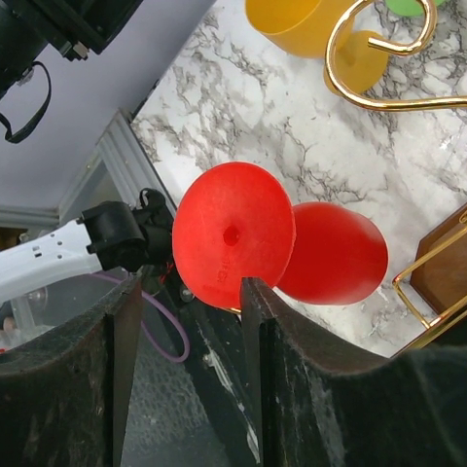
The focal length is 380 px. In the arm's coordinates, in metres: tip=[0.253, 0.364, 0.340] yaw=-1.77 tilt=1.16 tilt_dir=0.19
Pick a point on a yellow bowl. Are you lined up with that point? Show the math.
Yellow bowl: at (299, 24)
Going straight down, the gripper lands at: (334, 283)
Error right in the picture: about -0.021 m
Error up in the picture: about 0.207 m
Picture right, in the arm's axes = (cos(yaw), sin(yaw)) = (cos(-1.77), sin(-1.77)) = (-0.198, -0.980)
Picture up, in the arm's axes = (-sin(yaw), cos(yaw)) = (0.980, -0.198)
Move = error right * picture right + error up * picture up = -0.021 * (-0.198, -0.980) + 0.207 * (0.980, -0.198) = (0.207, -0.020) m
New position = tip + move = (0.253, 0.364) + (0.207, -0.020) = (0.460, 0.344) m
Distance to move = sqrt(0.207^2 + (-0.020)^2) = 0.208 m
Lined up (within 0.02 m)? 0.208 >= 0.02, so no
